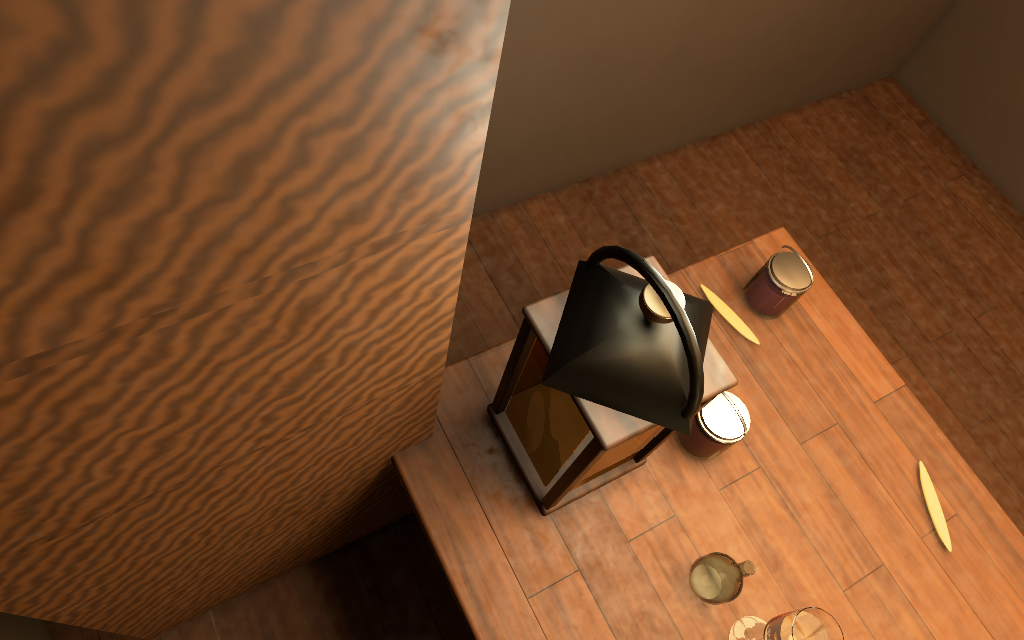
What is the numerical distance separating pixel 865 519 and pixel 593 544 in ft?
2.205

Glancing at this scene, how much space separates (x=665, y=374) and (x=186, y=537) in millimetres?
960

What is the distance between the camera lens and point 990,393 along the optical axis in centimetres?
278.3

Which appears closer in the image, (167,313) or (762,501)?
(167,313)

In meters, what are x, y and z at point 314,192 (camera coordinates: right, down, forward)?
(-0.186, -0.120, 0.656)

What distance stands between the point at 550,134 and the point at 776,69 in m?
1.131

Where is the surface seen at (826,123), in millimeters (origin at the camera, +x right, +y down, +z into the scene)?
(1516, -947, 3361)

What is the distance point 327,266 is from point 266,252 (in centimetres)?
8.6

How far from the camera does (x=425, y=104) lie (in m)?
0.627

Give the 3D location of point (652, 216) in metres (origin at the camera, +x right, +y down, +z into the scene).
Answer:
(0.590, -0.435, 2.928)

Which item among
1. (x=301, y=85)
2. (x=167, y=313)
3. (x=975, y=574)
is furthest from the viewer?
(x=975, y=574)

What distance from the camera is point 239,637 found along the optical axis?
198.6cm

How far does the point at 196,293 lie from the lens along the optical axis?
70.0cm

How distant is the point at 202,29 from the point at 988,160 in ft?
12.587

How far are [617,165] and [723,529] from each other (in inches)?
71.35

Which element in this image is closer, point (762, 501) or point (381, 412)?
point (381, 412)

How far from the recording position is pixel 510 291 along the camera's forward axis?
8.699 ft

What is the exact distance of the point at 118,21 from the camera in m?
0.429

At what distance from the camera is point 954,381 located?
2783 mm

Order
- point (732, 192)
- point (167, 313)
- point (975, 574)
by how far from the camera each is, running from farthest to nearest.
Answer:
point (732, 192), point (975, 574), point (167, 313)

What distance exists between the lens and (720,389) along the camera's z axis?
1.171 metres

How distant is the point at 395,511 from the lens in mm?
2081

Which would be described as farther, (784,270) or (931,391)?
(931,391)
